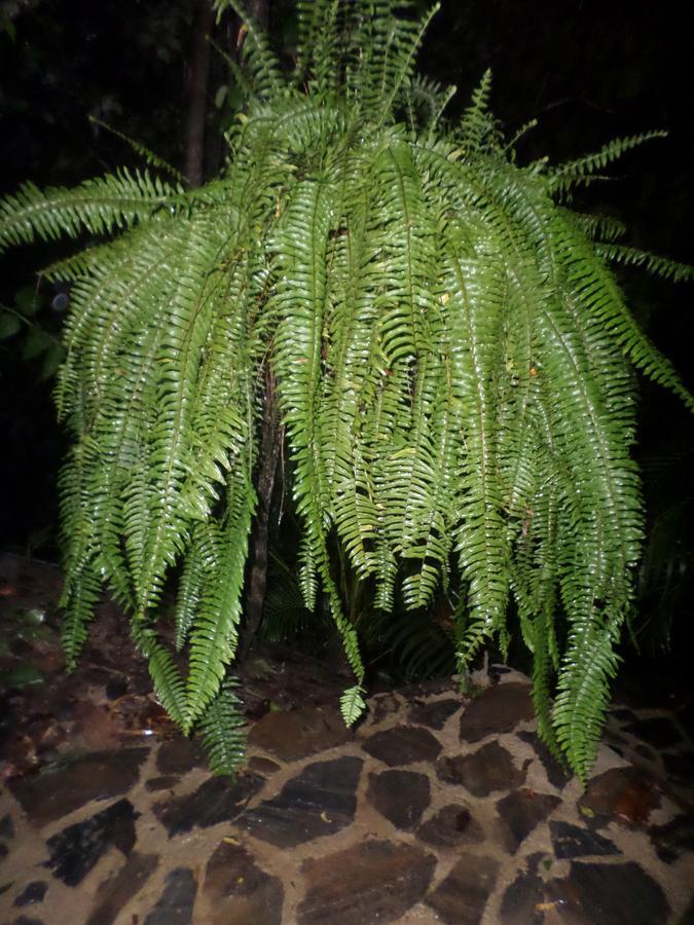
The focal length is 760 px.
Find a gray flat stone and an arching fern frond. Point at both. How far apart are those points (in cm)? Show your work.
Gray flat stone: at (77, 783), depth ~ 165.2 cm
Arching fern frond: at (224, 731), depth ~ 164.8 cm
Difference in the image plane ~ 34.0 cm
Depth difference = 165.2 - 164.8 = 0.4 cm
Straight-line distance = sqrt(difference in the image plane**2 + depth difference**2) = sqrt(34.0**2 + 0.4**2) = 34.0 cm
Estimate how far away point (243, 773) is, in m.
1.681
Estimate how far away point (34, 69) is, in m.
2.032
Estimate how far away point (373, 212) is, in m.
0.986
